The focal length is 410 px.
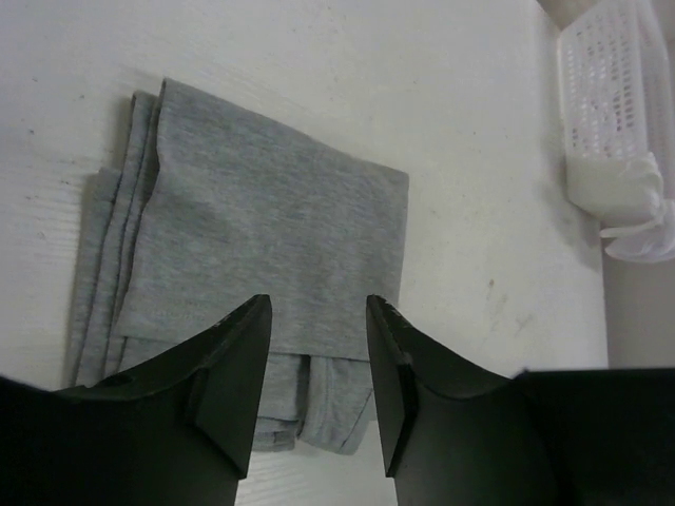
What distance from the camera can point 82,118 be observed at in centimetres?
19.1

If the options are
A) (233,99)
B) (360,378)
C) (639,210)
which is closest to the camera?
(233,99)

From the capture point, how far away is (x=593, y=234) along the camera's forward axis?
2.176 ft

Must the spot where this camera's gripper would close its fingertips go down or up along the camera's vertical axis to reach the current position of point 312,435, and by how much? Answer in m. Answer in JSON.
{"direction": "down", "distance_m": 0.084}

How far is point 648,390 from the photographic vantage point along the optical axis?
0.107 ft

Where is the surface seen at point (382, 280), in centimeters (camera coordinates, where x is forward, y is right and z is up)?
(28.2, 3.6, -1.5)

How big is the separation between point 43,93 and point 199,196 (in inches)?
3.14

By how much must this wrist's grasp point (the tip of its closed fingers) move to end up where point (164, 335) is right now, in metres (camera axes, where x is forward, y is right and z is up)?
(0.047, -0.075, -0.020)

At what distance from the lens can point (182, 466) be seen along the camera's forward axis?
0.224 feet

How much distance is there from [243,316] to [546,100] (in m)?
0.620

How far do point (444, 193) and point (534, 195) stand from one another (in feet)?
0.679

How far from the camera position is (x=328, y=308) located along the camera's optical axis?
0.255m

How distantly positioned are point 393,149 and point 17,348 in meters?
0.282

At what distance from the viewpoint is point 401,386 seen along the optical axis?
81mm

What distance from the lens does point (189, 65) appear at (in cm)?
22.9

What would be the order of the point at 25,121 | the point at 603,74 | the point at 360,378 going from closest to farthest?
the point at 25,121 → the point at 360,378 → the point at 603,74

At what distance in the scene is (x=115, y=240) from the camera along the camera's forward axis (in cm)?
19.2

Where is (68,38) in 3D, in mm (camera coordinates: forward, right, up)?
(190, -122, 103)

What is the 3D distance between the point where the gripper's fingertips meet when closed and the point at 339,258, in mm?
112

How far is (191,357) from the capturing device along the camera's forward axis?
88mm

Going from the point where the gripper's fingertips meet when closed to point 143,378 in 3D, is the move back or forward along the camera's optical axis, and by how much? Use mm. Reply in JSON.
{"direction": "back", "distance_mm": 75}

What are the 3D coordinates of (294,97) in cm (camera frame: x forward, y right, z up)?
(27.7, -2.4, 10.9)

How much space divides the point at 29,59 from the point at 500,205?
42.8 cm

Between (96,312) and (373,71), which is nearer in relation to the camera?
(96,312)

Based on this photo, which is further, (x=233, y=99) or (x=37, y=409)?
(x=233, y=99)

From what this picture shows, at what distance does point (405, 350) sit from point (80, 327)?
158 millimetres

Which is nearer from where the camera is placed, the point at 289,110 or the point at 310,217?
the point at 310,217
